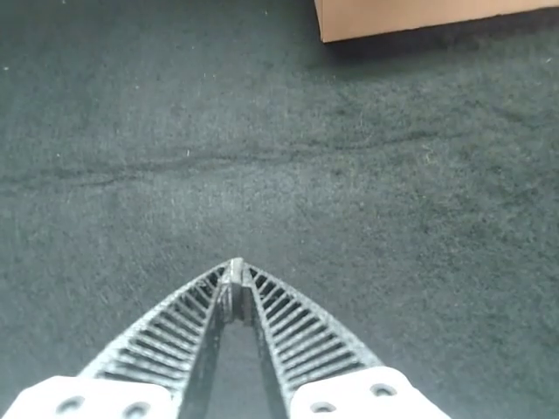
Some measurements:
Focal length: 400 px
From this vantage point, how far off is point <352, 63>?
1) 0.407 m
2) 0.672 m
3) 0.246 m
3
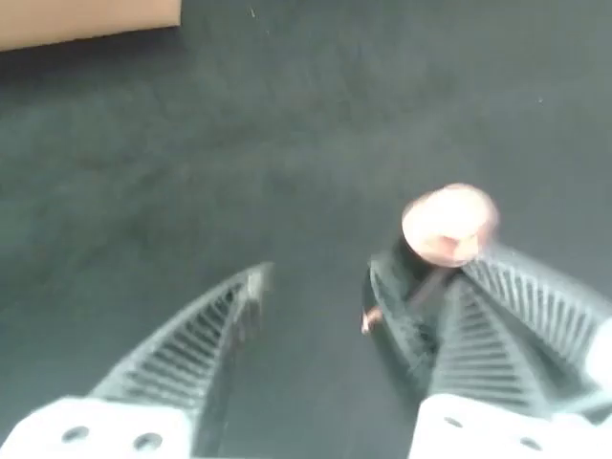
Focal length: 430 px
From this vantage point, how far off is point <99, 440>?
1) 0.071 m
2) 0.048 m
1
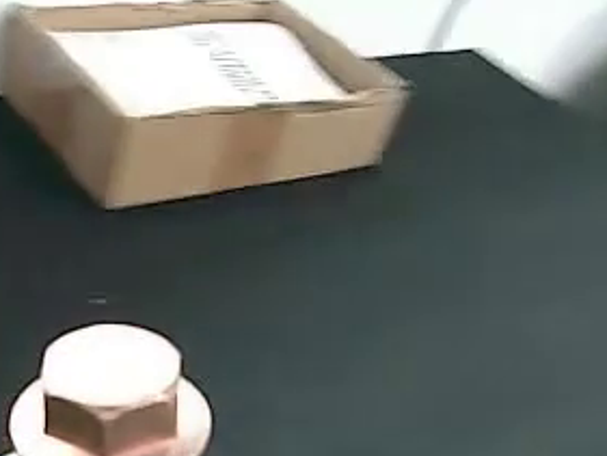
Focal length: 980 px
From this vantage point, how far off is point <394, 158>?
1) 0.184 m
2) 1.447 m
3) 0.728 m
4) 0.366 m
3
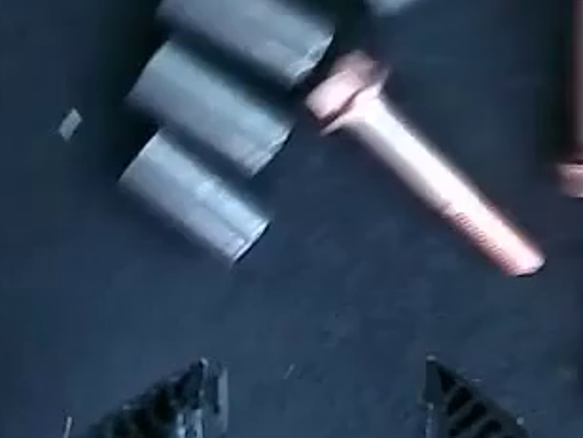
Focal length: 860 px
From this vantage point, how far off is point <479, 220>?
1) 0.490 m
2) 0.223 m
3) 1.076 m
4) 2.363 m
2
